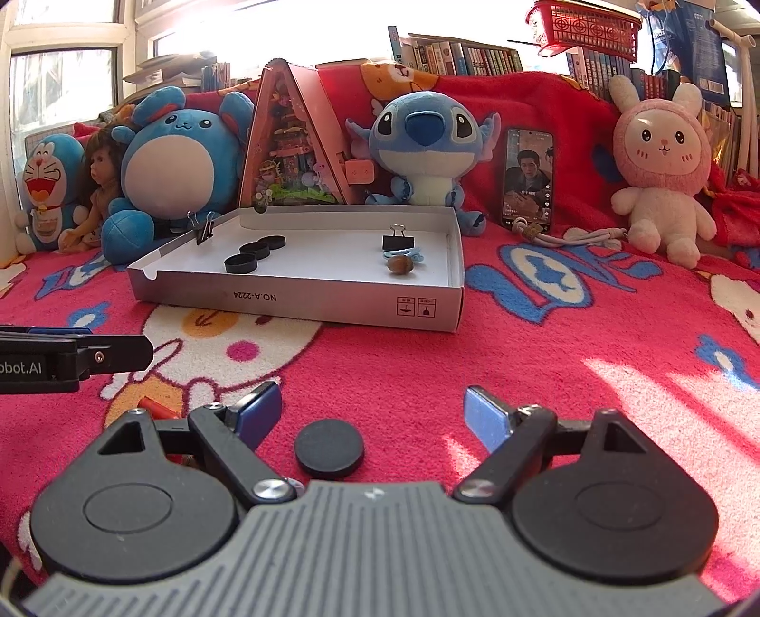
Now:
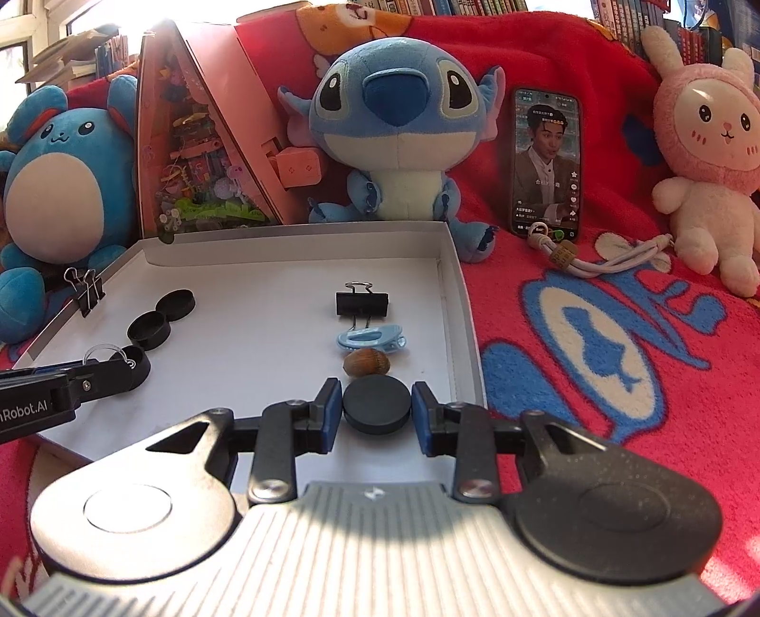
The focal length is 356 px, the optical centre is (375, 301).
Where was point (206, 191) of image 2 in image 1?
[294, 180]
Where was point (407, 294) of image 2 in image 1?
[426, 246]
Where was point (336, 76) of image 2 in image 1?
[389, 114]
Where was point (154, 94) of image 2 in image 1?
[266, 109]
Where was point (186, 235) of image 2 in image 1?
[276, 207]
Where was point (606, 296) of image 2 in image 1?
[560, 255]
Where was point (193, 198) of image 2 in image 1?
[282, 185]
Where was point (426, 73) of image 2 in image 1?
[443, 114]
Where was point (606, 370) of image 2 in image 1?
[549, 281]
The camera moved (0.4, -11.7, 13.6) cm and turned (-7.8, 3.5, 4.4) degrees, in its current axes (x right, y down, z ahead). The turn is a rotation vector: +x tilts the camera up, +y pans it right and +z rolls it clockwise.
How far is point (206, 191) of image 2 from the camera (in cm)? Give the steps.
Match in image 1: (294, 180)
Lens distortion: too large to triangulate
Depth ≈ 29.9 cm
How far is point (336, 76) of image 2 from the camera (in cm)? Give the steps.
Match in image 1: (389, 114)
Lens distortion: too large to triangulate
Depth ≈ 23.8 cm
